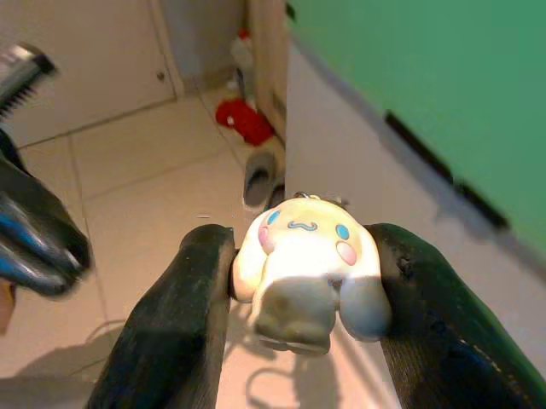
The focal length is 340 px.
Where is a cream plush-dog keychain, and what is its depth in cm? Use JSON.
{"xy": [305, 264], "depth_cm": 7.3}
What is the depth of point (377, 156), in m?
0.442
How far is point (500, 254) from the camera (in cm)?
31.6
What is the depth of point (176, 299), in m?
0.063
